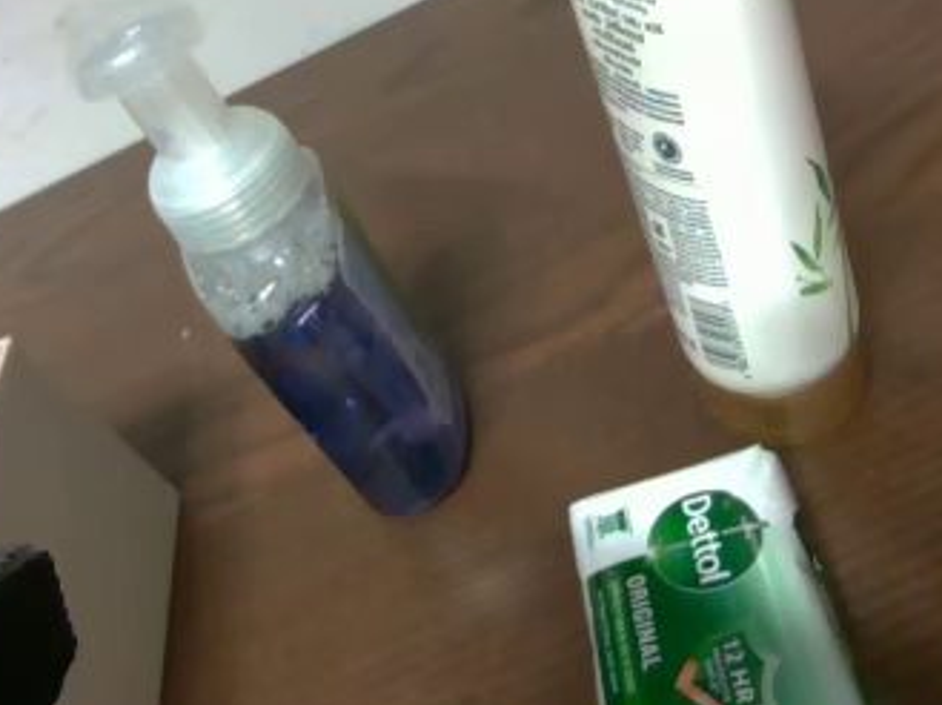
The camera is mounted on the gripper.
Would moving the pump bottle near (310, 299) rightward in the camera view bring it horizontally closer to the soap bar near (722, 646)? yes
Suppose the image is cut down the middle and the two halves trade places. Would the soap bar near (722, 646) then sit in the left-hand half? yes
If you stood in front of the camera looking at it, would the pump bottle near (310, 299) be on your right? yes
